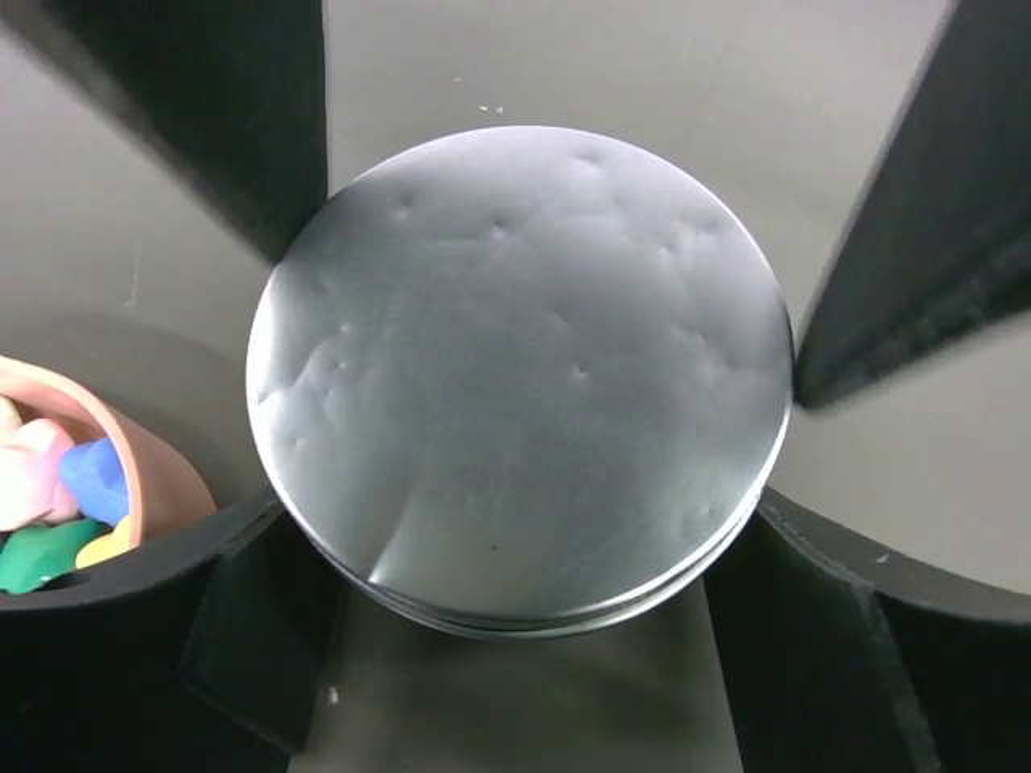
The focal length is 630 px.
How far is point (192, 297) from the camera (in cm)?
17.0
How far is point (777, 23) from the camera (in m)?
0.212
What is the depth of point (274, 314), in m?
0.093
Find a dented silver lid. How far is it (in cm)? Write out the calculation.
Position in the image: (521, 353)
Edge pixels: (336, 565), (710, 191)
Span in the image = sqrt((710 - 336)**2 + (565 - 191)**2) = 529 px
True span ~ 7.6 cm
Distance = focal length * true span / span in the image = 630 * 7.6 / 529 = 9.1 cm
